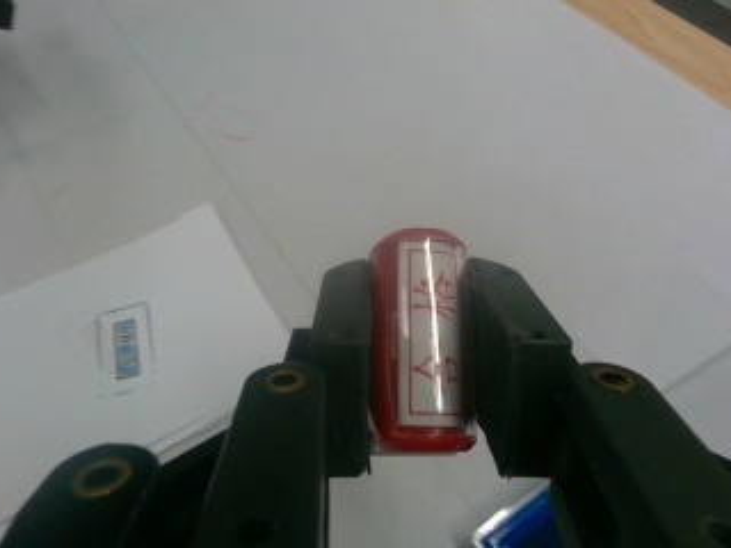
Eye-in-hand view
The distance of the red stamp at 416,336 from point 407,53 is about 29.9 centimetres.
Point 12,263 and point 670,26 sit about 49.0 centimetres from each other.
Seen from the camera, of point 12,263 and the red stamp at 416,336 the further one is point 12,263.
Of point 503,147 and point 407,53, the camera is closer to point 503,147.
The straight-line distance between point 503,147 and point 670,163 is 10.0 centimetres.
Point 400,183 has a depth from the camera of 28.2 centimetres.
